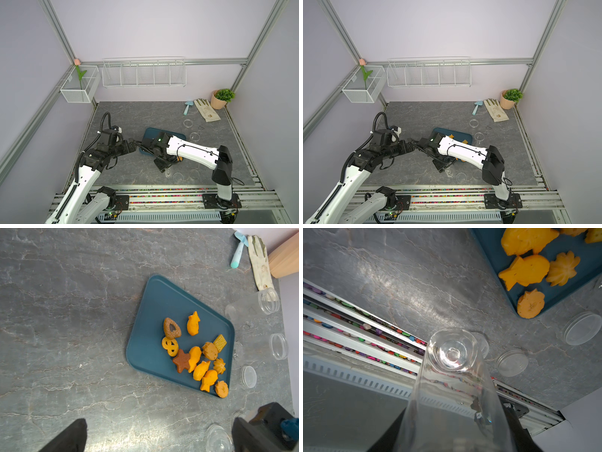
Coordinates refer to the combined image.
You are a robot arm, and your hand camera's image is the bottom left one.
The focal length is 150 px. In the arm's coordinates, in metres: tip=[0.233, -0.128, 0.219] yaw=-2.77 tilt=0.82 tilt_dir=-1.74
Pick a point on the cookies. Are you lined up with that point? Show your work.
Cookies: pixel (193, 355)
Spot straight below the gripper: (102, 395)
Offset right in the picture ≈ 0.198 m
Offset up in the picture ≈ 0.078 m
Picture right, in the arm's axes = (cos(yaw), sin(yaw)) = (cos(-2.77), sin(-2.77)) = (-0.932, -0.363)
Picture up, in the arm's axes = (-sin(yaw), cos(yaw)) = (0.363, -0.932)
Move = offset right * picture right + offset up * picture up = 0.198 * (-0.932, -0.363) + 0.078 * (0.363, -0.932) = (-0.156, -0.145) m
Goal = tip + move = (0.233, -0.128) + (-0.156, -0.145) = (0.077, -0.273) m
Distance to move = sqrt((-0.156)^2 + (-0.145)^2) = 0.213 m
Lined up (within 0.02 m)? 0.213 >= 0.02, so no
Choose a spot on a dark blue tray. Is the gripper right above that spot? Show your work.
Dark blue tray: pixel (153, 310)
Spot straight below the gripper: (102, 395)
Offset right in the picture ≈ 0.097 m
Offset up in the picture ≈ 0.171 m
Picture right, in the arm's axes = (cos(yaw), sin(yaw)) = (cos(-2.77), sin(-2.77)) = (-0.932, -0.363)
Picture up, in the arm's axes = (-sin(yaw), cos(yaw)) = (0.363, -0.932)
Move = offset right * picture right + offset up * picture up = 0.097 * (-0.932, -0.363) + 0.171 * (0.363, -0.932) = (-0.028, -0.195) m
Goal = tip + move = (0.233, -0.128) + (-0.028, -0.195) = (0.205, -0.323) m
Distance to move = sqrt((-0.028)^2 + (-0.195)^2) = 0.197 m
Lined up (within 0.02 m)? 0.197 >= 0.02, so no
